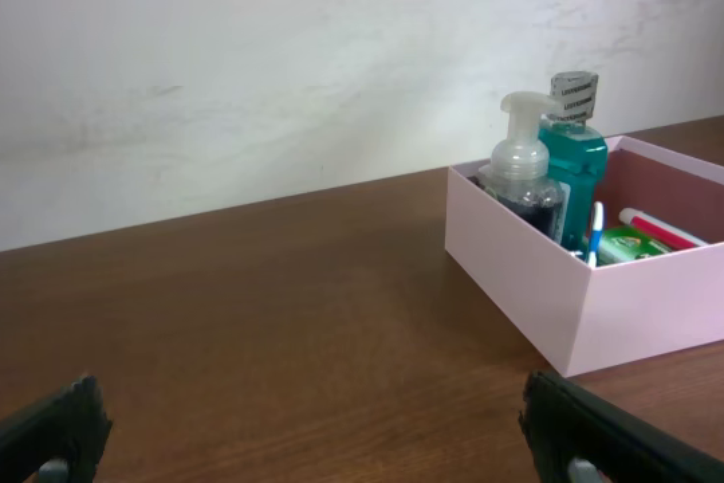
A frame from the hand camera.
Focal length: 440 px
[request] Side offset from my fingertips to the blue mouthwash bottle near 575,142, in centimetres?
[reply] right: 19.9
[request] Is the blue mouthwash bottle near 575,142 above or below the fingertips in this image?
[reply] above
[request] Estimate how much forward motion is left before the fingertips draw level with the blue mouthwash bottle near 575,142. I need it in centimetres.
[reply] 26.6
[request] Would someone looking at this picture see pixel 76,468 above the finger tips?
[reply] no
